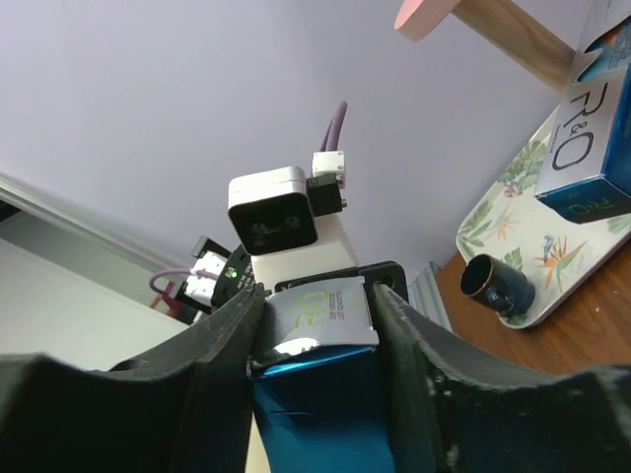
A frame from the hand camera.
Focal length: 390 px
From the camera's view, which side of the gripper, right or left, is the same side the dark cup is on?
Right.
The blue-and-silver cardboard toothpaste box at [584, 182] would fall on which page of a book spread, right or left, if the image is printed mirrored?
Left.
